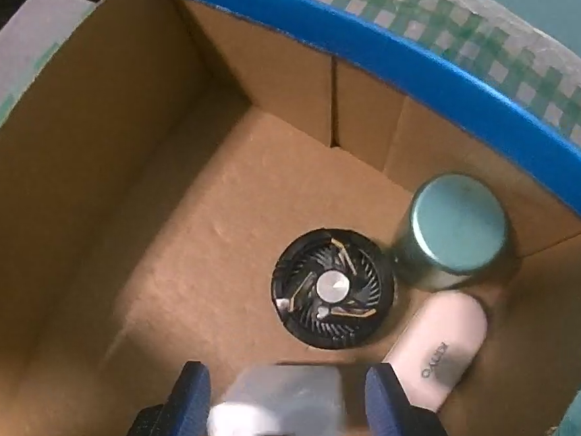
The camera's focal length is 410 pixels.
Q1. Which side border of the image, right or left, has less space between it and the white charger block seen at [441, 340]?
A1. Right.

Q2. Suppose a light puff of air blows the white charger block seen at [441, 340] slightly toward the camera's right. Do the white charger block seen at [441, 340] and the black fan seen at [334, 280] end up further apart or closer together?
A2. Further apart.

